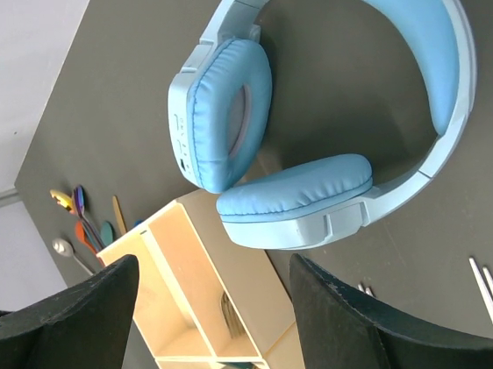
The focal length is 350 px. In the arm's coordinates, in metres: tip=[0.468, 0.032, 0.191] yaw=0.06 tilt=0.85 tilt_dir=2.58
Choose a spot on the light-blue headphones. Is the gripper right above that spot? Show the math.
Light-blue headphones: at (310, 205)
Spot straight below the gripper: (308, 205)
Gap right in the picture: about 0.000 m
Gap up in the picture: about -0.001 m
Picture right, in the arm's axes = (cos(yaw), sin(yaw)) = (cos(0.06), sin(0.06)) = (0.998, 0.060)
Picture up, in the arm's axes = (-sin(yaw), cos(yaw)) = (-0.060, 0.998)
Move = gap right * picture right + gap up * picture up = 0.000 * (0.998, 0.060) + (-0.001) * (-0.060, 0.998) = (0.000, -0.001) m
Goal = tip + move = (0.468, 0.032) + (0.000, -0.001) = (0.468, 0.031) m
Distance to move = sqrt(0.000^2 + (-0.001)^2) = 0.001 m
Lined up (within 0.02 m)? 0.001 < 0.02, so yes
